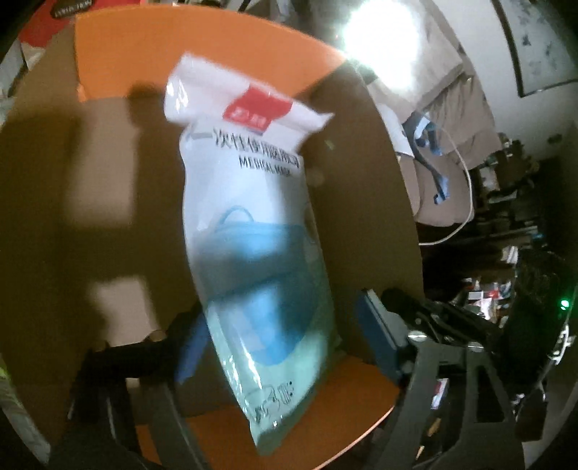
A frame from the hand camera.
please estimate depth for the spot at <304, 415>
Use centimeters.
About 12.8 cm.

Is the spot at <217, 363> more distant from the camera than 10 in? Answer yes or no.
no

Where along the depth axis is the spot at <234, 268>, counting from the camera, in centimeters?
I'd estimate 12.5 cm.

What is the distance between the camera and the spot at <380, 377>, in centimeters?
About 14.8 cm.

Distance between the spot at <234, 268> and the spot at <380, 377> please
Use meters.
Just about 0.151 m.

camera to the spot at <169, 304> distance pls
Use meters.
Around 0.133 m.

